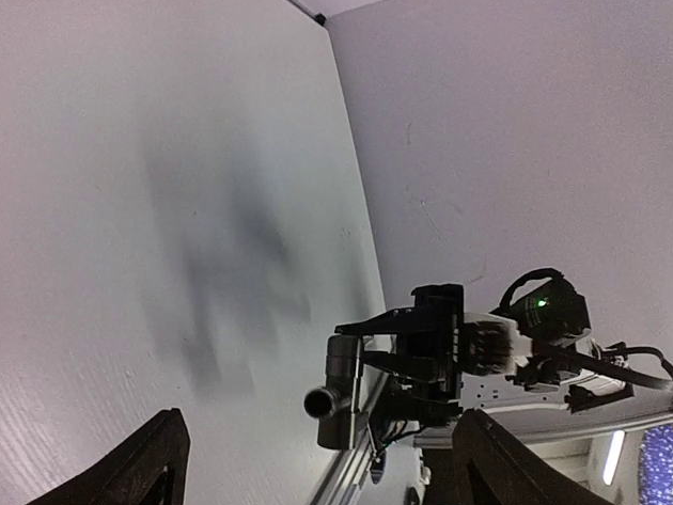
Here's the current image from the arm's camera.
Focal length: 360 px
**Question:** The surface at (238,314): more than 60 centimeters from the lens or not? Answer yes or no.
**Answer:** no

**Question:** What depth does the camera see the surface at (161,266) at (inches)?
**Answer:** 9.7 inches

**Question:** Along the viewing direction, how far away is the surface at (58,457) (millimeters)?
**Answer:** 143 millimeters

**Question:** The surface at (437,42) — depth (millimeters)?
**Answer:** 631 millimeters

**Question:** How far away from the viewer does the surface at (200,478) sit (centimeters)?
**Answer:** 24.1 centimeters

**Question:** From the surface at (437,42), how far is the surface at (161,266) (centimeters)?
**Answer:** 66.9 centimeters

